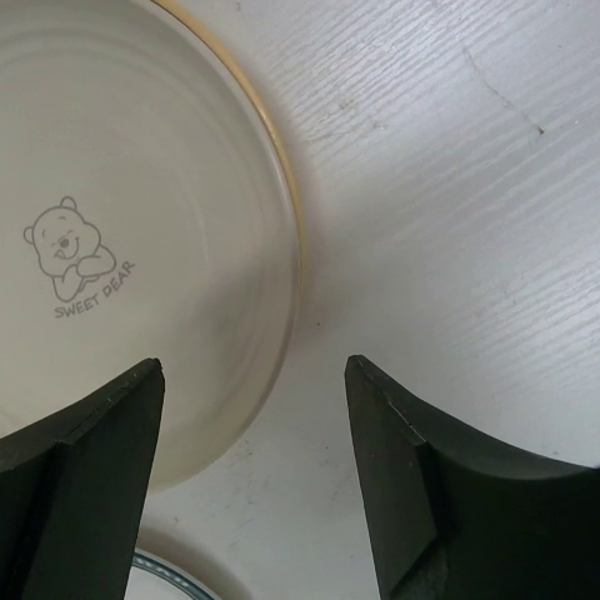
teleop check: sideways distance from claw to the cream plate near (81,203)?
A. right by 0.069 m
B. left by 0.069 m
B
At what distance from the camera does the cream plate near (81,203) appear?
A. 0.194 m
B. 0.094 m
A
